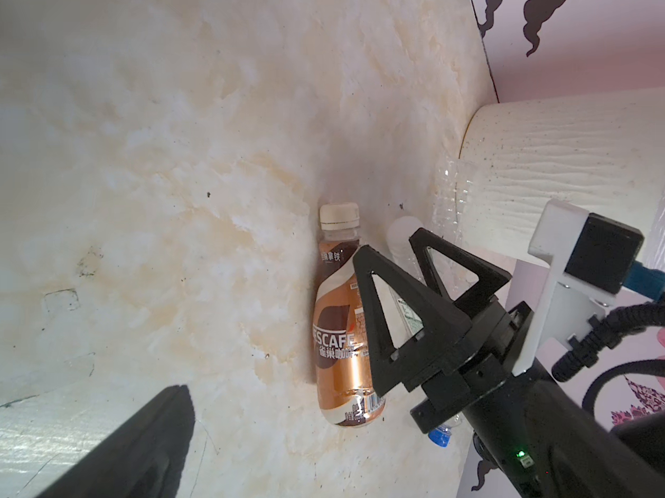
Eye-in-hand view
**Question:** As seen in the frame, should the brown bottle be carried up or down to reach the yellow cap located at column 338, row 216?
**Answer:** Up

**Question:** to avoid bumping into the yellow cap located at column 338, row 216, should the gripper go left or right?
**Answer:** Right

